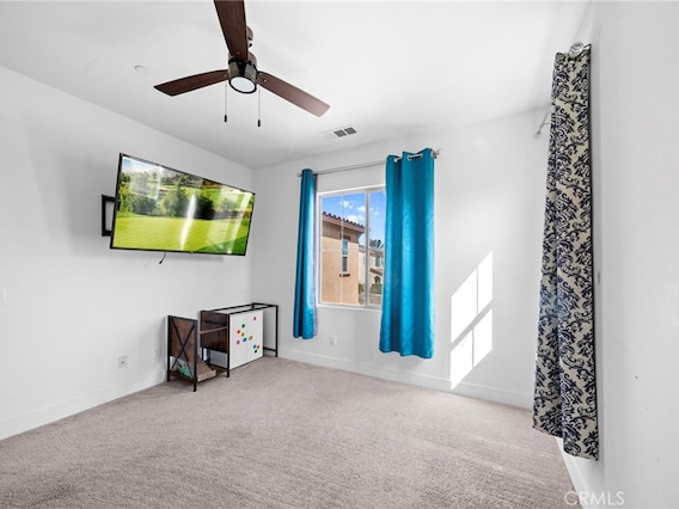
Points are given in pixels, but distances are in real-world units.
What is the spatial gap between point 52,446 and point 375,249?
118 inches

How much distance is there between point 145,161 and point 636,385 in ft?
10.6

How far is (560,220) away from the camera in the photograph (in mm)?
1471

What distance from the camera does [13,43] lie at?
6.19 feet

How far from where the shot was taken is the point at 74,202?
2482mm

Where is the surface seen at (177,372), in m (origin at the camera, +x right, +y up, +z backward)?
(-1.63, -1.18, -3.06)

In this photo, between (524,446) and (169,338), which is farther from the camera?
(169,338)

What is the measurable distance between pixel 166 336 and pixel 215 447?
156cm

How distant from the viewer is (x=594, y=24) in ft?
4.76

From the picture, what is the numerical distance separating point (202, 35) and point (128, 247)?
68.1 inches

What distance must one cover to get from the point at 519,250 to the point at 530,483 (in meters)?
1.71

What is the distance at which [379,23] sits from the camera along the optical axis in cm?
170

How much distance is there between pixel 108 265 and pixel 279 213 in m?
1.91

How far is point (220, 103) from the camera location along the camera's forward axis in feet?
8.33

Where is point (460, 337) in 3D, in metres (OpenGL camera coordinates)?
(1.15, -0.79, -2.86)

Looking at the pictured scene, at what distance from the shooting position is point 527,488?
5.36ft

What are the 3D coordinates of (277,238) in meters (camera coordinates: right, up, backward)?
(-0.81, 0.21, -3.99)

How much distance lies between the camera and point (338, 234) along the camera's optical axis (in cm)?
365

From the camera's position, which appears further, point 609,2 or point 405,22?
point 405,22

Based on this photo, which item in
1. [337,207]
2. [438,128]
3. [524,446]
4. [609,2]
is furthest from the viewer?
[337,207]

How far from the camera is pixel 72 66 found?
209 cm

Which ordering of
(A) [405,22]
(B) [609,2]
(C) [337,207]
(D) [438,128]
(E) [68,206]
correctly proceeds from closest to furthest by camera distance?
(B) [609,2] < (A) [405,22] < (E) [68,206] < (D) [438,128] < (C) [337,207]
